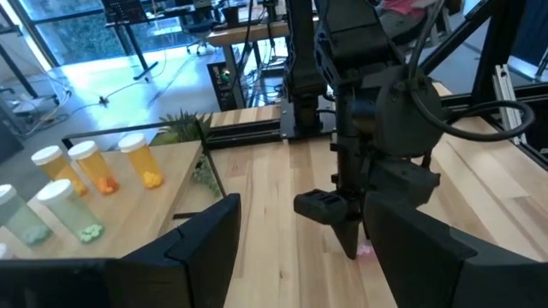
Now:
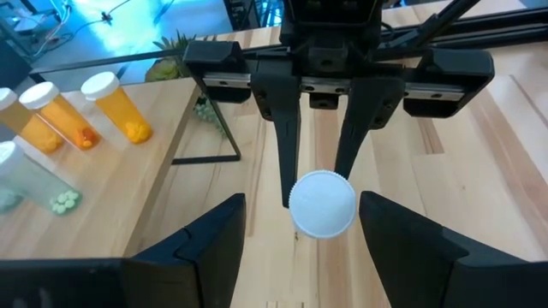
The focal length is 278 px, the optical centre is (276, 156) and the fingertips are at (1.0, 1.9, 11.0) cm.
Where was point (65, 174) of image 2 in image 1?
[92, 211]
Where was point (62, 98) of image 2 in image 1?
[98, 153]
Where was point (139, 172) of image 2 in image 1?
[153, 210]
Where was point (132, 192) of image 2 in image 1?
[147, 225]
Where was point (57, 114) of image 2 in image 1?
[91, 165]
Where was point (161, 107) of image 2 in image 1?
[171, 162]
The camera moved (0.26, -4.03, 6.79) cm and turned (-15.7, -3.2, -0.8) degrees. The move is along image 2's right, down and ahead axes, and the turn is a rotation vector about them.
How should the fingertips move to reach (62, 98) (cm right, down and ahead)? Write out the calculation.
Same point in image 1: (98, 153)
Lens distortion: small
With the camera's turn undone = (98, 153) rotated by (15.7, 3.2, 0.8) degrees = (113, 74)
Shift in x = 113 − 62 = 51 px
Pixels from centre = 113 − 276 = -163 px
Depth = (focal length × move right − pixels from centre × move ahead) ÷ shift = (278 × 0.26 − (-163) × 6.79) ÷ 51 = (72.28 − (-1106.77)) ÷ 51 = 1179.05 ÷ 51 = 23.1 cm
Right of the camera ≈ -18.0 cm
Down from the camera ≈ -4.9 cm
From the fingertips = (right, down, depth) − fingertips = (-18.0, -4.9, 23.1) − (1.0, 1.9, 11.0) = (-19.0, -6.8, 12.1) cm
Is that point where the fingertips would close? no
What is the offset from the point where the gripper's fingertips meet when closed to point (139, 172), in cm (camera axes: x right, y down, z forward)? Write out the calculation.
Same point in image 1: (153, 210)
Lens distortion: small
With the camera's turn undone = (153, 210) rotated by (15.7, 3.2, 0.8) degrees = (173, 131)
Shift in y = 131 − 172 = -41 px
Pixels from centre = 131 − 156 = -25 px
Depth = (focal length × move down − pixels from centre × move ahead) ÷ shift = (278 × (-4.03) − (-25) × 6.79) ÷ (-41) = (-1120.34 − (-169.75)) ÷ (-41) = -950.59 ÷ (-41) = 23.2 cm
Right of the camera = (x − centre x) × depth ÷ focal length = (139 − 276) × 23.2 ÷ 278 = -11.4 cm
Down from the camera = (y − centre y) × depth ÷ focal length = (172 − 156) × 23.2 ÷ 278 = 1.3 cm
From the fingertips = (right, down, depth) − fingertips = (-11.4, 1.3, 23.2) − (1.0, 1.9, 11.0) = (-12.4, -0.6, 12.2) cm
Is that point where the fingertips would close? no
